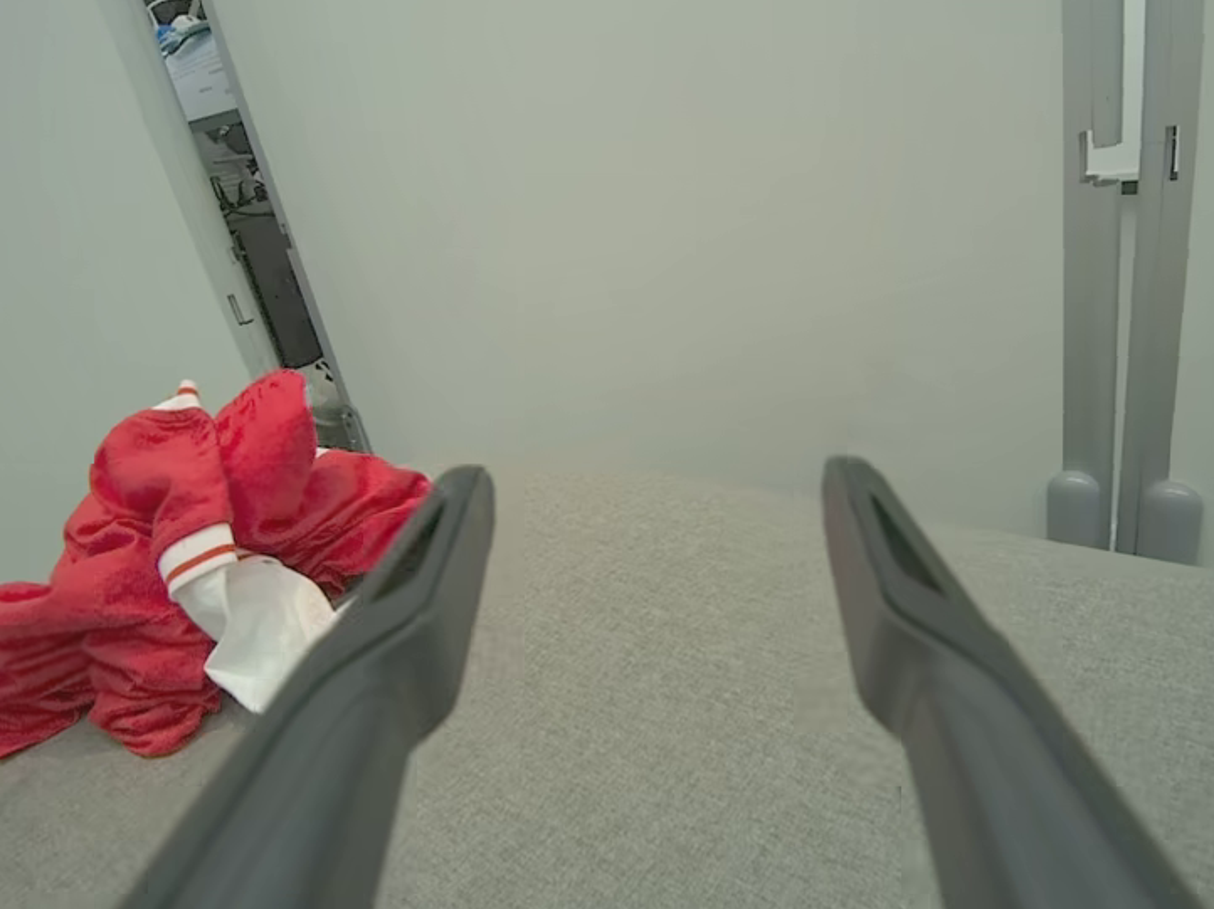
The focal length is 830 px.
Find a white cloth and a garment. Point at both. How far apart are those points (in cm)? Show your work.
White cloth: at (263, 610), depth ≈ 34.7 cm
Garment: at (217, 488), depth ≈ 34.7 cm
Gap across the image ≈ 5.5 cm
Depth gap = 34.7 − 34.7 = 0.0 cm
Distance = √(gap across the image² + depth gap²) = √(5.5² + 0.0²) = 5.5 cm
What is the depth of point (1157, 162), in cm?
54.6
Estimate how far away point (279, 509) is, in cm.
40.2
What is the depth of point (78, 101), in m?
0.783
